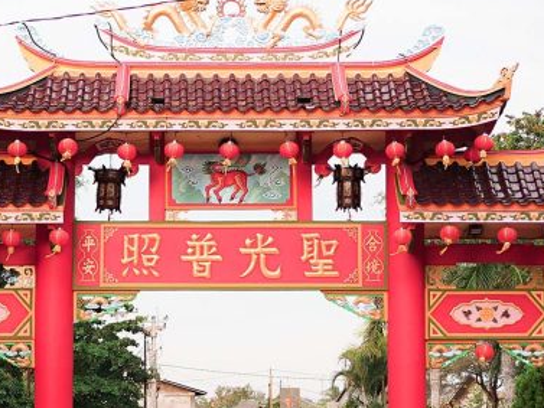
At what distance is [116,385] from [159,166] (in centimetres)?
3284

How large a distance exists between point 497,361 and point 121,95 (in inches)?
1414

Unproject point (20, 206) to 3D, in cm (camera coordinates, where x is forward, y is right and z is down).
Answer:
(1726, -343, 4)

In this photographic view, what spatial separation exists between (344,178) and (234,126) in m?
1.93

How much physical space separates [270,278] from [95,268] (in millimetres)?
2463

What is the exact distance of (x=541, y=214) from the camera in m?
17.3

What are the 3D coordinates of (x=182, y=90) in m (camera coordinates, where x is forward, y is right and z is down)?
(18.03, -1.27, -1.61)

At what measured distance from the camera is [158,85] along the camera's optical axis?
59.6ft

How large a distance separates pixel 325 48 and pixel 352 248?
120 inches

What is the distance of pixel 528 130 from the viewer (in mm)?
34358

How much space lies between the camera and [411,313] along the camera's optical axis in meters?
17.6

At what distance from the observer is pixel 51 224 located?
57.1ft

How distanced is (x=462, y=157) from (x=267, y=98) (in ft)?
9.51

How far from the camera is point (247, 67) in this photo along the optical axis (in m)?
18.5

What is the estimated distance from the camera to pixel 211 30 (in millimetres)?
18752

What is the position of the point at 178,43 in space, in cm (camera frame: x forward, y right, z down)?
(1867, -138, -235)

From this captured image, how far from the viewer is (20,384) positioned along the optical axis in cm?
3198

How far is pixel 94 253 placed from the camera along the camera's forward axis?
17.8m
